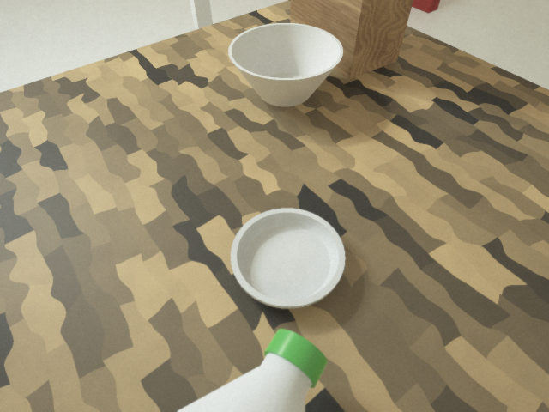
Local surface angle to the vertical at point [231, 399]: 49 deg
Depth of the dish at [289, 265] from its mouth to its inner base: 1.0 cm
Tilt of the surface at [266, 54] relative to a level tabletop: 59 deg
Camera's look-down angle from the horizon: 51 deg
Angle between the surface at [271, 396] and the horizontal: 30 deg
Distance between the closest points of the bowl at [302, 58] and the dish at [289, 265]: 12.5 cm
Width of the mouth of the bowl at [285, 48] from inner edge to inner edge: 10.9 cm
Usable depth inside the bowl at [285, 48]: 4.3 cm
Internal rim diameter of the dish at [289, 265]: 7.1 cm
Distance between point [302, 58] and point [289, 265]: 25.6 cm
